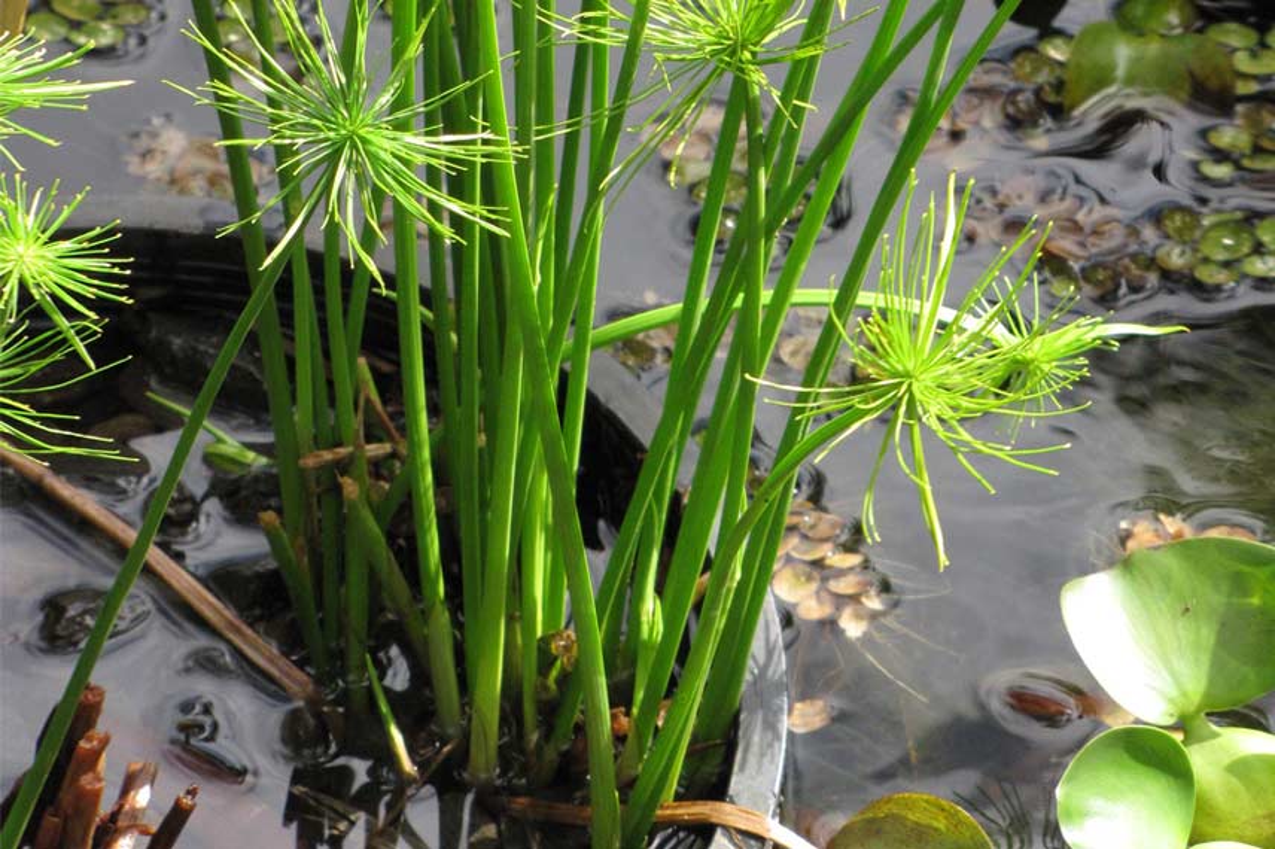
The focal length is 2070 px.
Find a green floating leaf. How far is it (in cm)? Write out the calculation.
Pixel: (910, 825)
Edge pixels: (837, 831), (979, 825)
Size in pixels = √((979 − 837)² + (831 − 825)²) = 142 px
Physical size ≈ 6.5 cm
Depth = focal length × physical size ÷ size in pixels = 2070 × 6.5 ÷ 142 = 94.8 cm
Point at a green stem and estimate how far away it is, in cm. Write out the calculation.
Pixel: (297, 589)
Edge pixels: (268, 511), (326, 675)
Size in pixels = √((326 − 268)² + (675 − 511)²) = 174 px
Physical size ≈ 8.1 cm
Depth = focal length × physical size ÷ size in pixels = 2070 × 8.1 ÷ 174 = 96.4 cm
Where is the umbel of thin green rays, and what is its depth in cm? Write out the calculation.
Pixel: (958, 358)
Edge pixels: (869, 536), (1029, 230)
Size in pixels = √((1029 − 869)² + (536 − 230)²) = 345 px
Physical size ≈ 12.3 cm
Depth = focal length × physical size ÷ size in pixels = 2070 × 12.3 ÷ 345 = 73.8 cm
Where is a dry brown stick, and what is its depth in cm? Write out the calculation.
Pixel: (343, 455)
Edge pixels: (297, 462), (393, 447)
Size in pixels = √((393 − 297)² + (462 − 447)²) = 97 px
Physical size ≈ 4.4 cm
Depth = focal length × physical size ÷ size in pixels = 2070 × 4.4 ÷ 97 = 93.9 cm
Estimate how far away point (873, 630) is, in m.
1.155
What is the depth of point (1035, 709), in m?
1.125
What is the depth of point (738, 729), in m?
0.920
